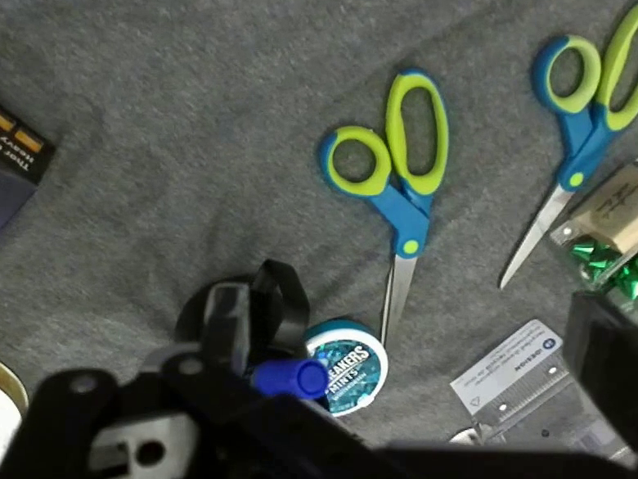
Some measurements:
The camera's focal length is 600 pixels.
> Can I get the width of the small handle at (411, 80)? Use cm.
4.1 centimeters
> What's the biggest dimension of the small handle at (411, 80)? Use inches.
3.1 inches
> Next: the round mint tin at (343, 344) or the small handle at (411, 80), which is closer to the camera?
the small handle
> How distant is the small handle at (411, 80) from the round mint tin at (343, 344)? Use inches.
7.2 inches
